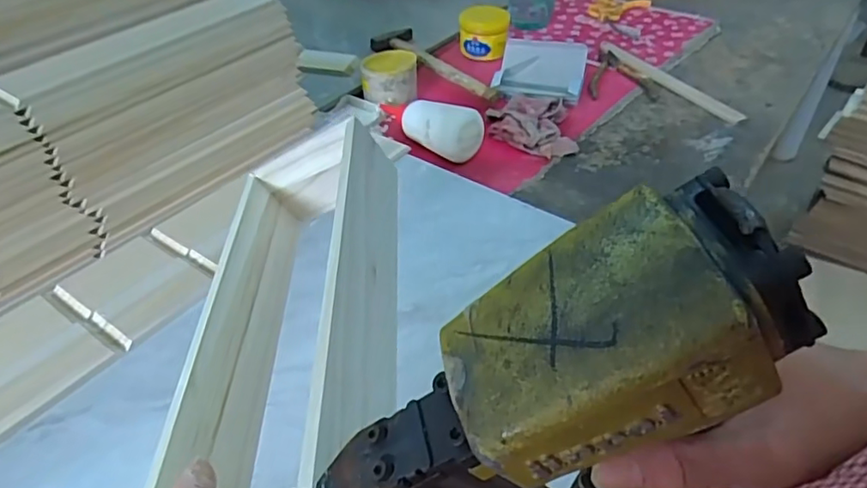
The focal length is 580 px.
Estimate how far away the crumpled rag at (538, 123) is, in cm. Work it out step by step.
Edges: (488, 133), (576, 143)
Real size across the view ≈ 11.3 cm
Size in the image = √((576 − 488)² + (143 − 133)²) = 89 px
Depth = focal length × real size ÷ size in the image = 580 × 11.3 ÷ 89 = 73.6 cm
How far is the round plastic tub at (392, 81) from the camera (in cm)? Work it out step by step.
Edges: (361, 77), (417, 77)
Real size across the view ≈ 7.8 cm
Size in the image = 417 − 361 = 56 px
Depth = focal length × real size ÷ size in the image = 580 × 7.8 ÷ 56 = 80.8 cm
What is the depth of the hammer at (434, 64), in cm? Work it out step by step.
Edges: (370, 39), (498, 94)
Real size across the view ≈ 20.6 cm
Size in the image = √((498 − 370)² + (94 − 39)²) = 139 px
Depth = focal length × real size ÷ size in the image = 580 × 20.6 ÷ 139 = 86.0 cm
